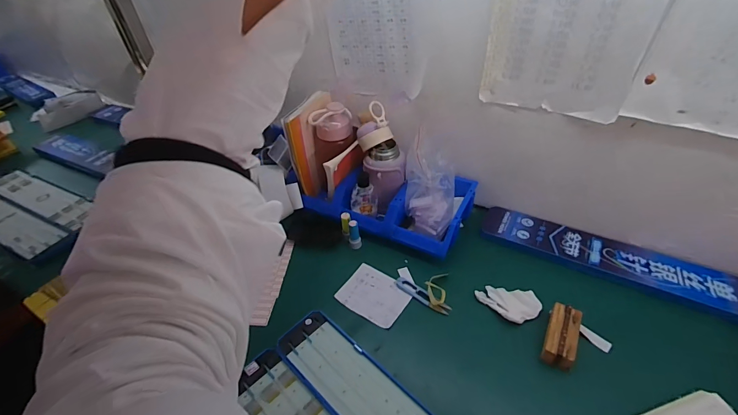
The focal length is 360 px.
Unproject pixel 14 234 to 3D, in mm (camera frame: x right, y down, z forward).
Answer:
(-763, 59, 771)

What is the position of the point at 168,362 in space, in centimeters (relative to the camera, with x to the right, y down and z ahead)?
(-9.2, 7.1, 16.4)

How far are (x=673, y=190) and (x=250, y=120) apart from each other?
68.1cm

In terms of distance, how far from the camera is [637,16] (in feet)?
1.518

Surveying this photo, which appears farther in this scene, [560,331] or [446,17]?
[446,17]

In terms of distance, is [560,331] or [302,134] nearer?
[560,331]

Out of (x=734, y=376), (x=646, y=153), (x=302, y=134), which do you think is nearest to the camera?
(x=734, y=376)

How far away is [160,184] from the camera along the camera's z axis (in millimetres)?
178

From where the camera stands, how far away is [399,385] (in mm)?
502

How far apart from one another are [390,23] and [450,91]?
0.161 meters

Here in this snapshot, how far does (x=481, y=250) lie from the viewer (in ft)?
2.212

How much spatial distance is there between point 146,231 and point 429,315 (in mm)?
493

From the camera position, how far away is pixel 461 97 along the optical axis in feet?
2.187

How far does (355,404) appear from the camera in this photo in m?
0.484

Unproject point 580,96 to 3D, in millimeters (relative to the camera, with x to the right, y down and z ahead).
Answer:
(326, -171, 549)

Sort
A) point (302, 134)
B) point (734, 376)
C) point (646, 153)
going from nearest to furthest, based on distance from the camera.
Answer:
point (734, 376), point (646, 153), point (302, 134)

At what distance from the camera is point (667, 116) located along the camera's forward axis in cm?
50.7

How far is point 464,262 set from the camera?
658 mm

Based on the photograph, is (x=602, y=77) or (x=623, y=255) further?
(x=623, y=255)

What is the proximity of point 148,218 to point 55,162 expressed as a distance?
1.170 m

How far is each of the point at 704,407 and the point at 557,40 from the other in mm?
518

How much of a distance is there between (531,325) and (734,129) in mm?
386

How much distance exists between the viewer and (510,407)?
484mm
